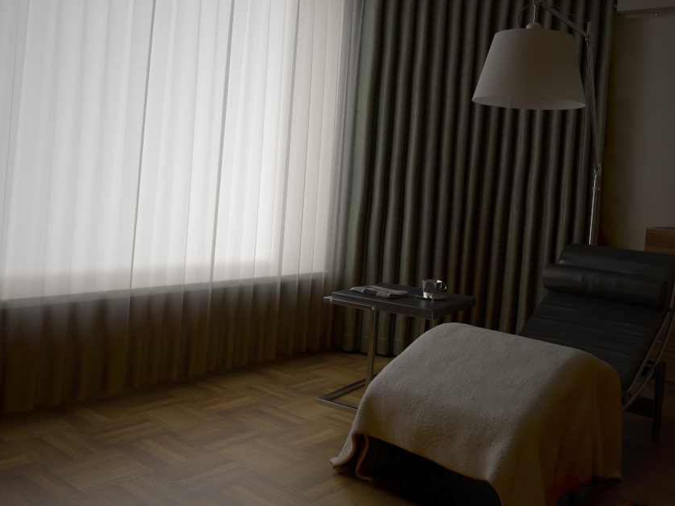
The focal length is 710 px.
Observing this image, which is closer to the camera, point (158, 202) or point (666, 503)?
point (666, 503)

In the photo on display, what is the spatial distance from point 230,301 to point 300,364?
1.98 feet

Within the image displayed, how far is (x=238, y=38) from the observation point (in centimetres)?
345

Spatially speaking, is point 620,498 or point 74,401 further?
point 74,401

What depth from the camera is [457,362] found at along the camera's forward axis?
8.22 ft

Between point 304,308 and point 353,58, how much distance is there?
1482 mm

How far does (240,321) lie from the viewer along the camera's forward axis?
3.74 meters

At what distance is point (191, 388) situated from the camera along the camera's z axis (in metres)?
3.45

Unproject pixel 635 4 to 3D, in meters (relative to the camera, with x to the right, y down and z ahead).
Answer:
(1.76, -1.47, 4.03)

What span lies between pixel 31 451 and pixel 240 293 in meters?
1.34

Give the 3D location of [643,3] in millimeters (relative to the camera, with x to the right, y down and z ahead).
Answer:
(1797, -1461, 3999)

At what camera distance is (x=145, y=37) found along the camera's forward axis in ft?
10.0

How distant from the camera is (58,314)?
2.95m

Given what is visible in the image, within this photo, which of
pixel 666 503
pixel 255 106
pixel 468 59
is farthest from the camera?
pixel 468 59

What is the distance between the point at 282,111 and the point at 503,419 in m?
2.15

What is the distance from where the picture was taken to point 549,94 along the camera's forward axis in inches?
102

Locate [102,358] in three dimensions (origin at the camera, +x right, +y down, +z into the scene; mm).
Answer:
(-1025, 457, 3177)

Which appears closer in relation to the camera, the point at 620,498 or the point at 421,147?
the point at 620,498

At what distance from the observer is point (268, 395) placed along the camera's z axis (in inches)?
135

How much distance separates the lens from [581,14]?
13.5 ft

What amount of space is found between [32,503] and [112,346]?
38.1 inches

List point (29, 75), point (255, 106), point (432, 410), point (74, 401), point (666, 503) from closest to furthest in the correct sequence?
point (432, 410), point (666, 503), point (29, 75), point (74, 401), point (255, 106)

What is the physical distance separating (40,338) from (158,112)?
42.2 inches
